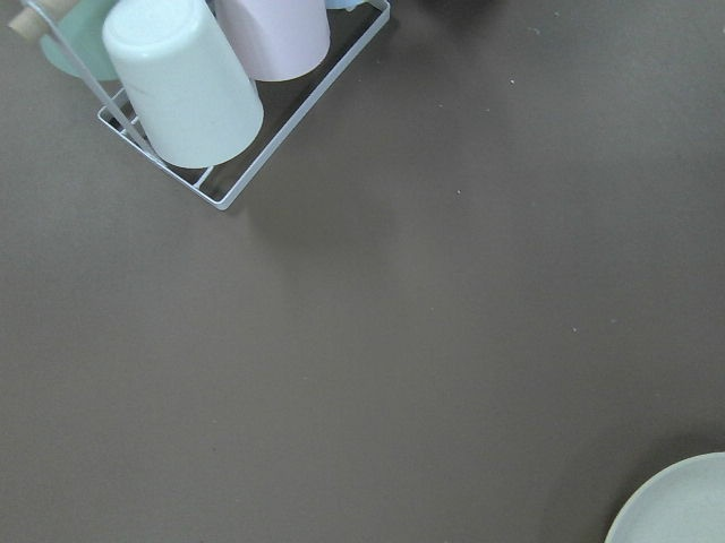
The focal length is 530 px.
Which of these two is further from the camera: the spot at (698, 467), the spot at (143, 45)? the spot at (698, 467)
Camera-to-spot at (76, 158) range in mm? Roughly is fine. approximately 429 mm
From the viewpoint of this shot, is the spot at (434, 232) under 600 mm away? Write 1 for yes and 0 for no. 1
Estimate how far from the lens the spot at (443, 459) is. Measure in mm. Roughly is fine. approximately 371 mm
What depth does the camera see the spot at (299, 490) at in mm? Roughly is fine. approximately 367 mm
How far off is the spot at (30, 347) from whoever took this picture in mm? Roughly is fine. approximately 393 mm
how far is the spot at (30, 347) from the spot at (443, 459) in real life
Measure in mm. Roughly is fine. approximately 316 mm
